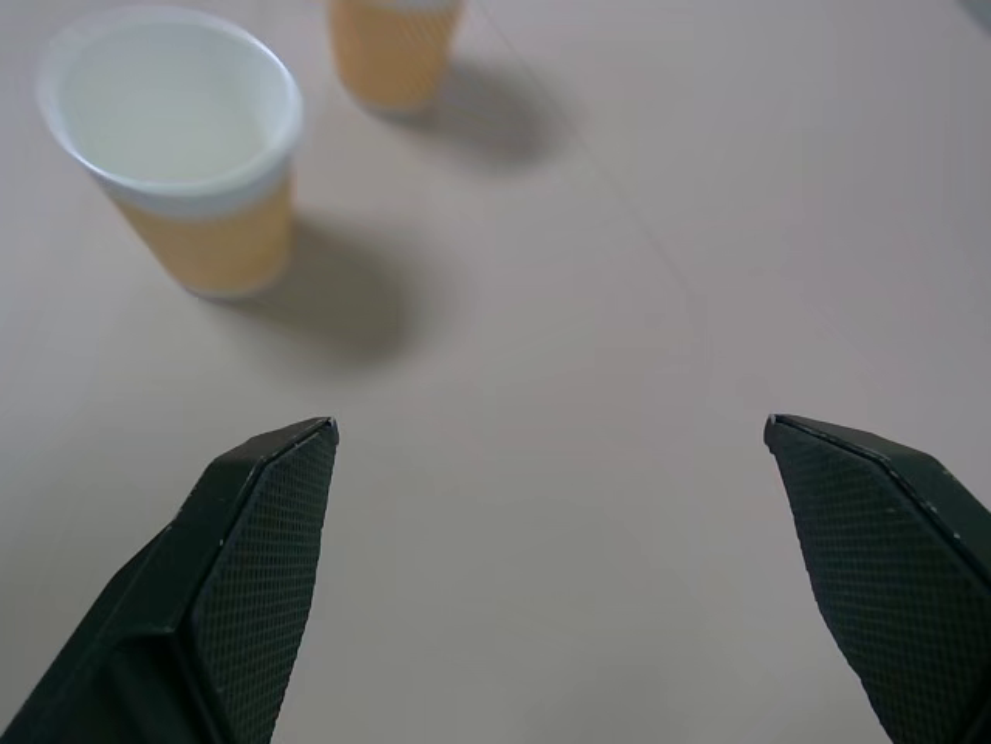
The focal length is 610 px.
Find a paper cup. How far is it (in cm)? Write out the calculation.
Position in the image: (208, 92)
Opposite edges: (115, 201), (279, 62)
Size in the image = √((279 - 115)² + (201 - 62)²) = 215 px
Actual size ≈ 7.1 cm
Depth = focal length · actual size / size in the image = 610 · 7.1 / 215 = 20.1 cm
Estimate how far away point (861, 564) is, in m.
0.077
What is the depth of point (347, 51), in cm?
28.8
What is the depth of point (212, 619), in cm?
6.0
